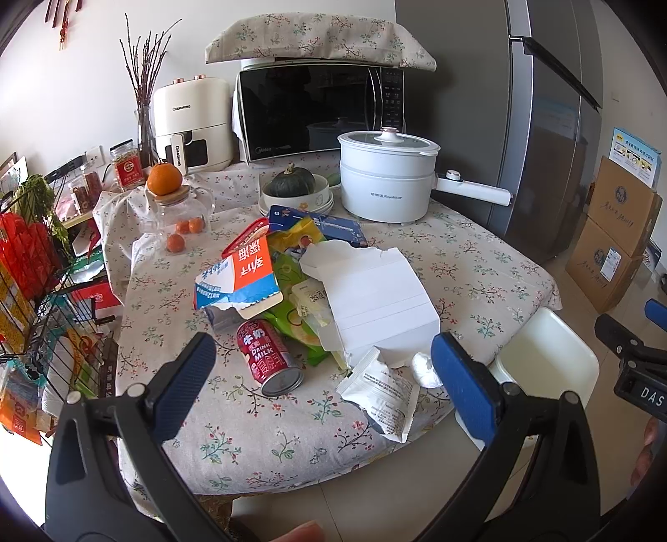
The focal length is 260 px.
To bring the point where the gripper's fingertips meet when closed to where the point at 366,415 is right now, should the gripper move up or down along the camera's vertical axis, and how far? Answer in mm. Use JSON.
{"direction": "down", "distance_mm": 127}

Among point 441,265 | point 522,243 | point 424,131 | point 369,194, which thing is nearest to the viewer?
point 441,265

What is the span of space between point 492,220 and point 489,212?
0.99 inches

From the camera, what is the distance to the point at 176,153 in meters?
0.541

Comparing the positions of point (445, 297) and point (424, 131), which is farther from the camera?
point (424, 131)

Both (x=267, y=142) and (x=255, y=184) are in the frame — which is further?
(x=255, y=184)

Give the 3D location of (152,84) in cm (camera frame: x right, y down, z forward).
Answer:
(-55.2, -57.8, 53.9)

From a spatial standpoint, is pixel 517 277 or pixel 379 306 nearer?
pixel 379 306

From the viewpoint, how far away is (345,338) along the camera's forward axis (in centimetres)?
28.4

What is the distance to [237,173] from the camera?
638 millimetres

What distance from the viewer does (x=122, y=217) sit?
575 millimetres

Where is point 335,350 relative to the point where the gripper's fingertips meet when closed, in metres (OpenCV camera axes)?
(0.015, 0.064, 0.143)

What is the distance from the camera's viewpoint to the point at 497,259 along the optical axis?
1.455ft

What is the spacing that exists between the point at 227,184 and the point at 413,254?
507 millimetres

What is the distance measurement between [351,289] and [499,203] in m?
0.466

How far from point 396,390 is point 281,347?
13.2 centimetres

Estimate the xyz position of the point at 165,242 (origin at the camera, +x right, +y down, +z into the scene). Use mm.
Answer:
(-354, -45, 500)

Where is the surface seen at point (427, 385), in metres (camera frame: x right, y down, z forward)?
(0.115, 0.135, 0.241)

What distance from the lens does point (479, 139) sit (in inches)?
22.47

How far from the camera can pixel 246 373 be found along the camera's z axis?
0.285 m

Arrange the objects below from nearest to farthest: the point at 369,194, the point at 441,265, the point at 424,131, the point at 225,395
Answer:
the point at 225,395, the point at 441,265, the point at 369,194, the point at 424,131

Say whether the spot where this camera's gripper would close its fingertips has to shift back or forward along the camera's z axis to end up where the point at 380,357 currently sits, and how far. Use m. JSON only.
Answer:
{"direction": "forward", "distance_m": 0.141}

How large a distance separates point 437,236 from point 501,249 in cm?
15.5

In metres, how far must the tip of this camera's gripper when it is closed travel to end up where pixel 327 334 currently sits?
0.157

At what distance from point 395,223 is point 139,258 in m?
0.598

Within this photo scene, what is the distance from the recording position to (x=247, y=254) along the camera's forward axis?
0.998 feet

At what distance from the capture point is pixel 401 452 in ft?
1.345
